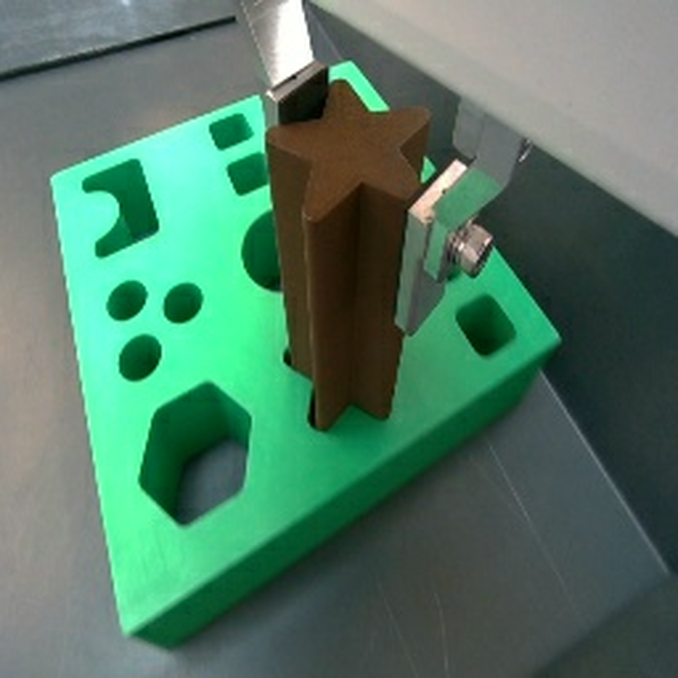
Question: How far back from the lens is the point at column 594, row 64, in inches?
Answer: 2.4 inches

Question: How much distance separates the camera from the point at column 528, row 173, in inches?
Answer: 10.1 inches

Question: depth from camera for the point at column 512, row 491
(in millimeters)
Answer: 234 millimeters

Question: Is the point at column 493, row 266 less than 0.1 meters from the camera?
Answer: no

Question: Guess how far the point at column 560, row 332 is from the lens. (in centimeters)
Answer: 25.6 centimeters

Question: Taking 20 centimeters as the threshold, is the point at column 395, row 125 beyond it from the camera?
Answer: no

